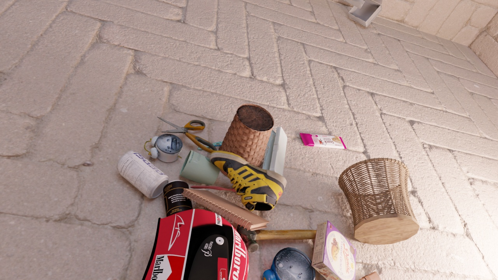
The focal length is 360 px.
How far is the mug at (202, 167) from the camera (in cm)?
109.3
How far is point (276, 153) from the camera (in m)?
1.18
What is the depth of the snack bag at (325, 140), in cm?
142.9
